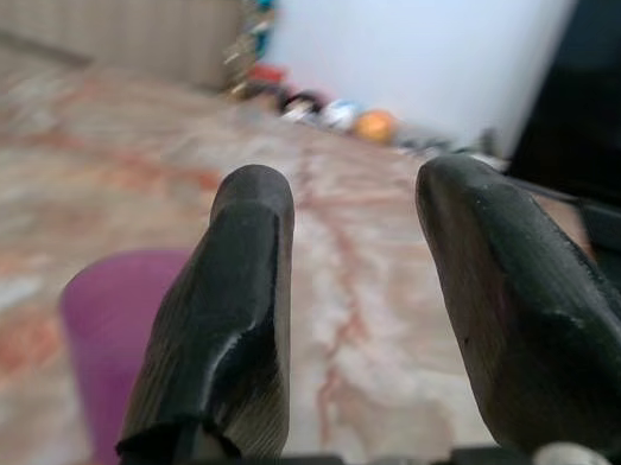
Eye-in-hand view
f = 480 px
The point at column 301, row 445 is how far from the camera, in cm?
24.9 cm
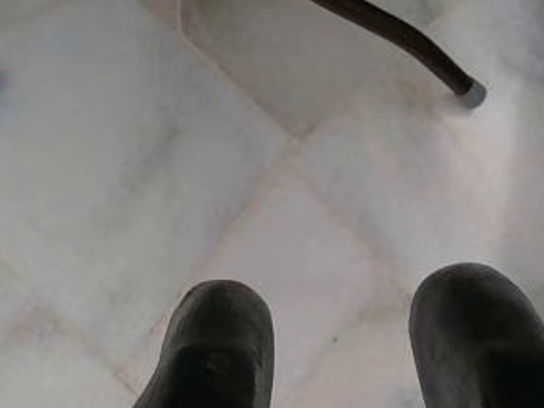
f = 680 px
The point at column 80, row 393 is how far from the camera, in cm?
64.0 cm
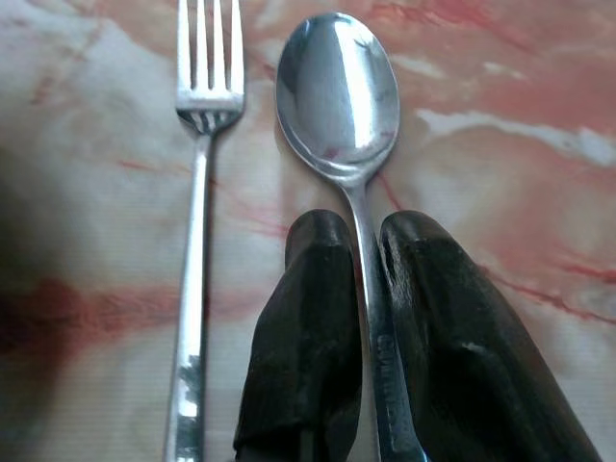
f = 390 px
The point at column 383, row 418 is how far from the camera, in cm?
8.8 cm
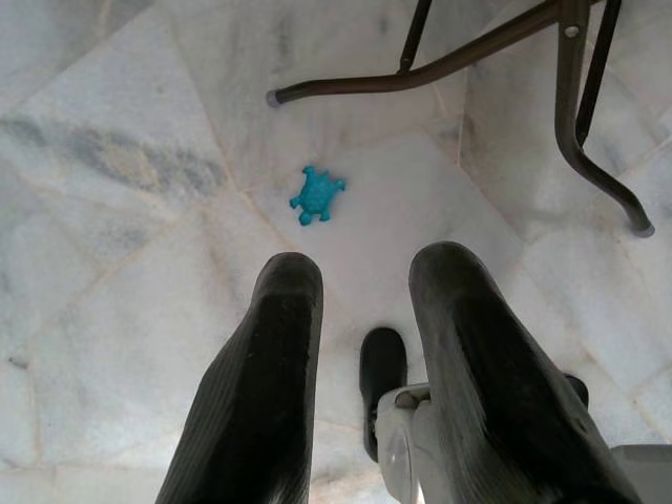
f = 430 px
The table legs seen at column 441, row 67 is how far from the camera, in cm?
47.9 cm
